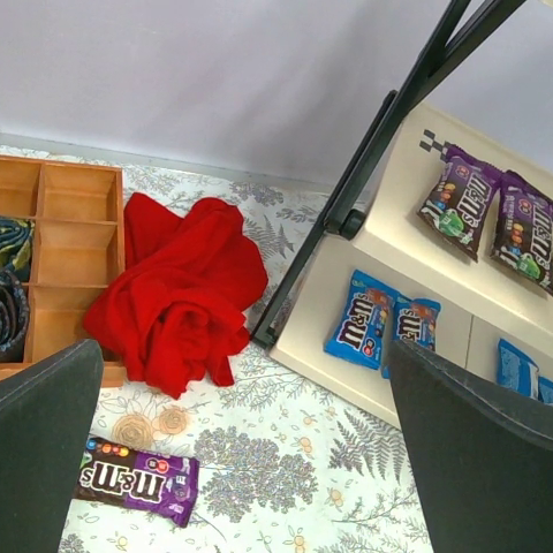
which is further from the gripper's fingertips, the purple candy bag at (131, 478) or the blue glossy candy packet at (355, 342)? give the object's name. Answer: the blue glossy candy packet
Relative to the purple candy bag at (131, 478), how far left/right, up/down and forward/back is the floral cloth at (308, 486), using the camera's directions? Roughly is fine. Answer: right by 6 inches, down by 1 inch and forward by 3 inches
